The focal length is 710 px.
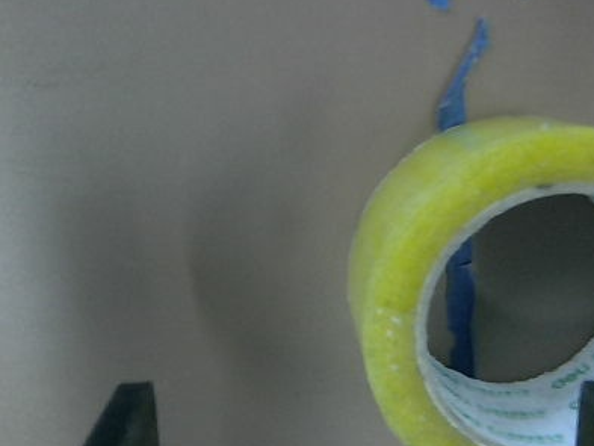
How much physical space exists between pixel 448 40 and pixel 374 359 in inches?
4.04

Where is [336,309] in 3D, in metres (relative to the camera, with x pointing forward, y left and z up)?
(0.242, -0.013, -0.030)

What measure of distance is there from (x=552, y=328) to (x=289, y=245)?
97 mm

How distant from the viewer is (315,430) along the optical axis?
0.251m

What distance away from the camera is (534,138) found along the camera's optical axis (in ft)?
0.596

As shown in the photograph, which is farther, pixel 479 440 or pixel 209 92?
pixel 209 92

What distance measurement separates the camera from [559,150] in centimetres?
18.0

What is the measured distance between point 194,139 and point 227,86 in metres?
0.020

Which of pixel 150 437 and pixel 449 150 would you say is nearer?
pixel 150 437

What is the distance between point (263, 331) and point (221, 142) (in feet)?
0.217

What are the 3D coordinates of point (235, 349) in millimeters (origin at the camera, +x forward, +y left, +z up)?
(245, 21, -44)

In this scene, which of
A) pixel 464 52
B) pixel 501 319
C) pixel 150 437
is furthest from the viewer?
pixel 501 319

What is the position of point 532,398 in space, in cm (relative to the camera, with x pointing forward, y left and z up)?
(23.6, -7.9, -5.9)

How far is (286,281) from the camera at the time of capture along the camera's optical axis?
0.239 m

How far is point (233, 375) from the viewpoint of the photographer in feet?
0.809

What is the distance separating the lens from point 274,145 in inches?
9.03

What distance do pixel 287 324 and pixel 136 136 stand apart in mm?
80

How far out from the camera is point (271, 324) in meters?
0.243

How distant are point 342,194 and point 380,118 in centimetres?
2.7

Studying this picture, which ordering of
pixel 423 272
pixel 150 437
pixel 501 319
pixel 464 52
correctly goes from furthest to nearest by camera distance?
pixel 501 319, pixel 464 52, pixel 423 272, pixel 150 437

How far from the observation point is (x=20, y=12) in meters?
0.221

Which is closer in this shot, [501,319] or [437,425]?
[437,425]

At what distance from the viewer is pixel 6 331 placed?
0.797ft
